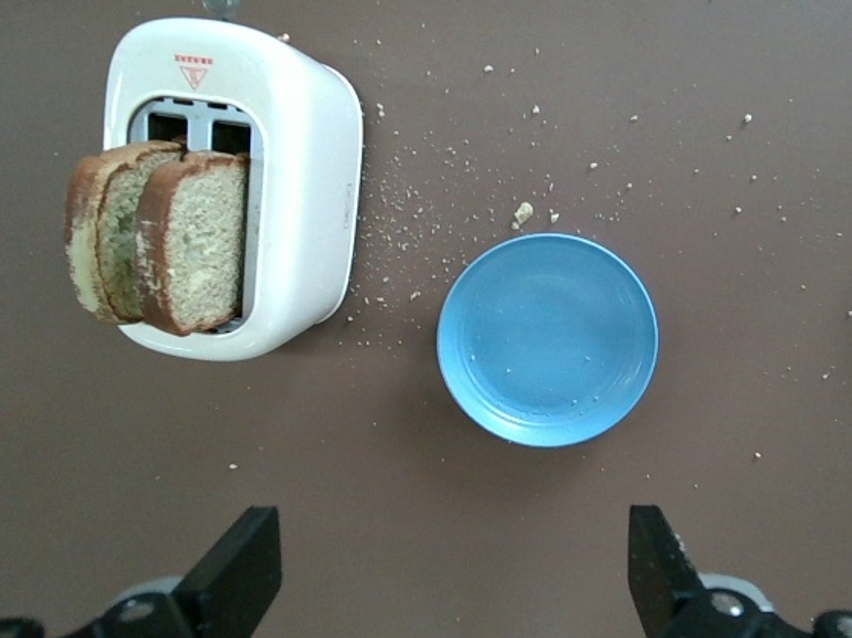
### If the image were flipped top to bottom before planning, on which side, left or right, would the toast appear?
left

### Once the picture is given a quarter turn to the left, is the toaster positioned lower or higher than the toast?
higher

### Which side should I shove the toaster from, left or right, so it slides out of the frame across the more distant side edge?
left

